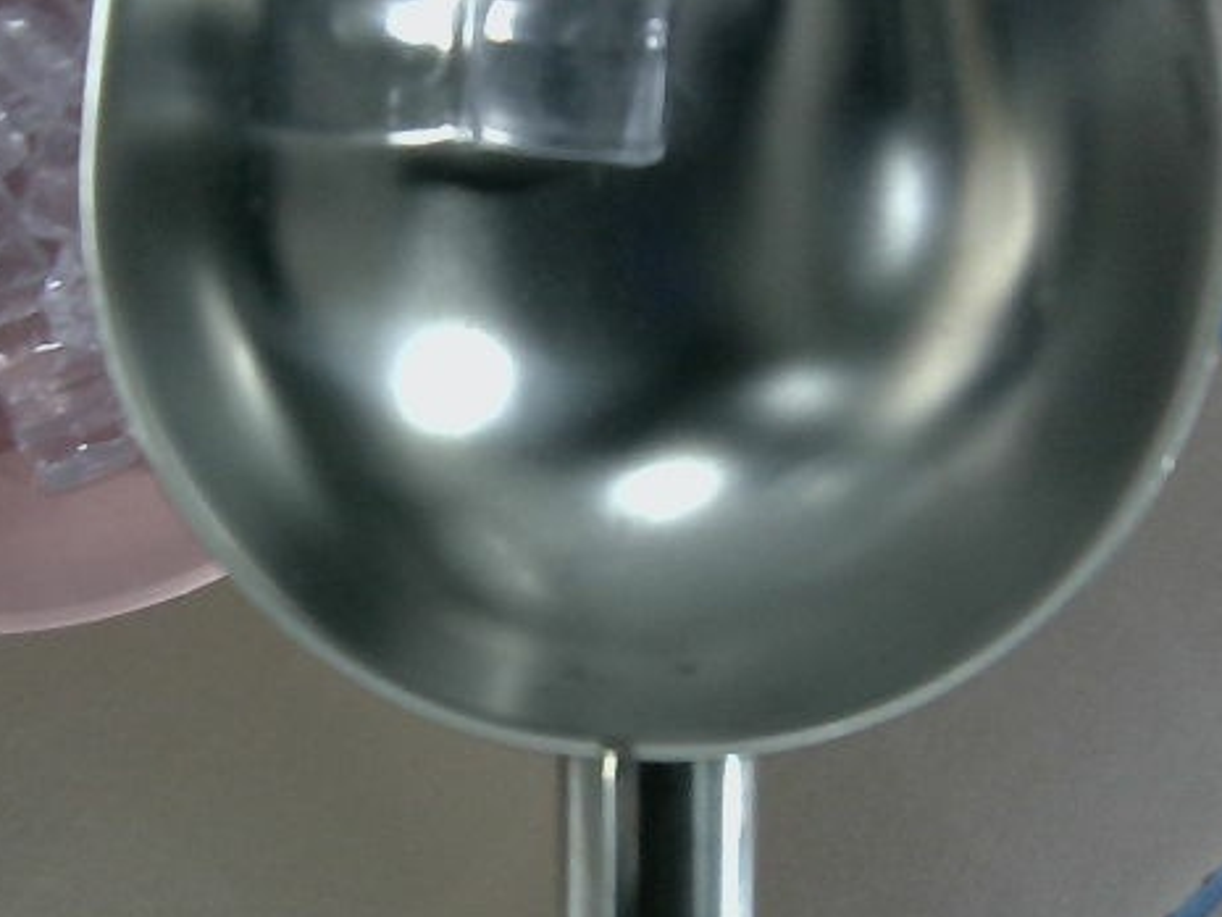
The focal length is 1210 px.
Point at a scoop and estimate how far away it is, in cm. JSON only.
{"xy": [666, 277], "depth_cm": 13.4}
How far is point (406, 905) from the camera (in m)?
0.345
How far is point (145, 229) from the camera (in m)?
0.120
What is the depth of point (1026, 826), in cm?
37.3
